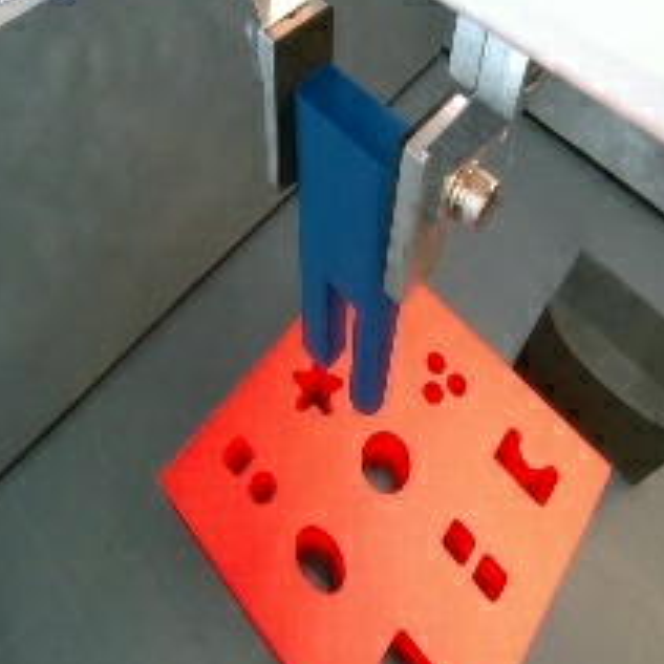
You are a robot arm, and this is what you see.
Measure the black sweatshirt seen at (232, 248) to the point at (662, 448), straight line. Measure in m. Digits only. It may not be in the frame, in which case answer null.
null
